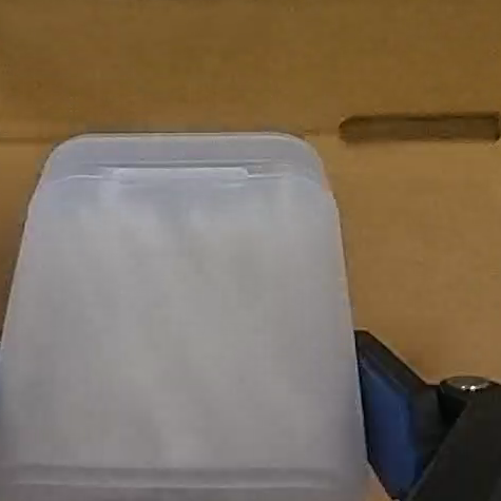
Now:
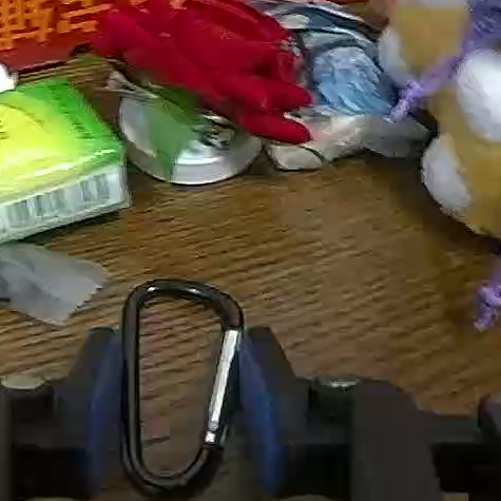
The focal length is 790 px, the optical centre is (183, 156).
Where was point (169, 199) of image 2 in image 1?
out of view
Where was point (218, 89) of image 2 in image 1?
out of view
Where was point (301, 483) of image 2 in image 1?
on the gripper
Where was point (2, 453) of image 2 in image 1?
on the gripper
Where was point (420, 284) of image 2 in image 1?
out of view
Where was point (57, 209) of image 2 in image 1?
out of view
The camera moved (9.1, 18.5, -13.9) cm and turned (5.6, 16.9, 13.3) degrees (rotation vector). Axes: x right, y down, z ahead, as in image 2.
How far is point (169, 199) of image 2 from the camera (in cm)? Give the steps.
In image 1: out of view, so can't triangulate
Estimated depth ≈ 21.3 cm
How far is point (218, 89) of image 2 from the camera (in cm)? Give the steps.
In image 1: out of view, so can't triangulate
Estimated depth ≈ 18.7 cm
